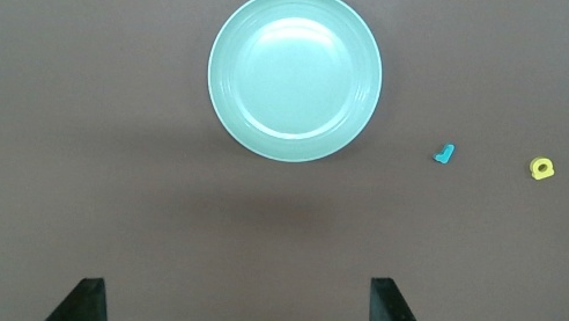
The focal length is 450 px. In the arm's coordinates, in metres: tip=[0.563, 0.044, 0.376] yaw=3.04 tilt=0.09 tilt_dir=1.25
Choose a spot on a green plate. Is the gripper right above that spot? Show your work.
Green plate: at (294, 77)
Spot straight below the gripper: (265, 114)
Gap right in the picture ≈ 0.035 m
Gap up in the picture ≈ 0.043 m
Picture right, in the arm's axes = (cos(yaw), sin(yaw)) = (cos(3.04), sin(3.04)) = (-0.995, 0.101)
Picture up, in the arm's axes = (-sin(yaw), cos(yaw)) = (-0.101, -0.995)
Move = gap right × picture right + gap up × picture up = 0.035 × (-0.995, 0.101) + 0.043 × (-0.101, -0.995) = (-0.039, -0.039) m
New position = tip + move = (0.563, 0.044) + (-0.039, -0.039) = (0.524, 0.005) m
Length of the move = √((-0.039)² + (-0.039)²) = 0.055 m
Lined up (within 0.02 m)? 0.055 ≥ 0.02, so no
